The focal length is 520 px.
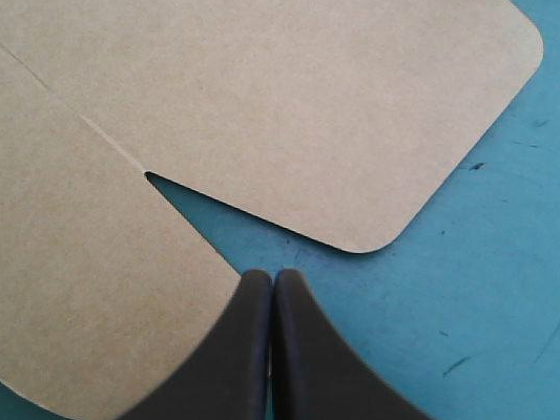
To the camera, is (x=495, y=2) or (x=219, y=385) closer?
(x=219, y=385)

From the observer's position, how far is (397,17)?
0.766 feet

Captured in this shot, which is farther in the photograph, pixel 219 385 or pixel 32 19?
pixel 32 19

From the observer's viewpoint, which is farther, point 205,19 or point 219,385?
point 205,19

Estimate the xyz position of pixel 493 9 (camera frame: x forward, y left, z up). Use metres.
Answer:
(0.233, -0.096, 0.090)

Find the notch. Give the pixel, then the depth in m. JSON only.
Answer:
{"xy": [157, 175], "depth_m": 0.223}

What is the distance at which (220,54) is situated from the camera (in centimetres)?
23.4

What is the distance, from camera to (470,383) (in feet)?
0.65

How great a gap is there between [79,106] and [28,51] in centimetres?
4.0

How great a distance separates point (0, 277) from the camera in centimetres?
21.4

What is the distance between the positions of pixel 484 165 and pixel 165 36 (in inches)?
6.03

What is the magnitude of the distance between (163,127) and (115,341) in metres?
0.09

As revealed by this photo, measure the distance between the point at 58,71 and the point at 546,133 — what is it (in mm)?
217

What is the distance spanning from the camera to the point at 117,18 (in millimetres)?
241

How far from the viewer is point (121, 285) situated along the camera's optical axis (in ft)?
0.69

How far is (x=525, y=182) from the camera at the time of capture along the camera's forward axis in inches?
8.47

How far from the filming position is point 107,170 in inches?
8.78

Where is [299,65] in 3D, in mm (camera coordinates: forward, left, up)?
(230, -9, 65)
